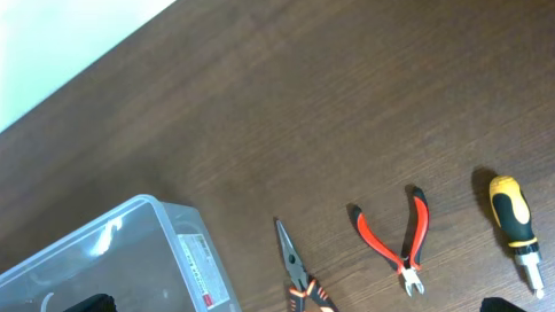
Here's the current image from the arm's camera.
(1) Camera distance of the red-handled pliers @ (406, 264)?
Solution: around 38.6 centimeters
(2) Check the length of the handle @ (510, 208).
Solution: around 7.3 centimeters
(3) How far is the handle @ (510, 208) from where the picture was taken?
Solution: around 34.5 centimeters
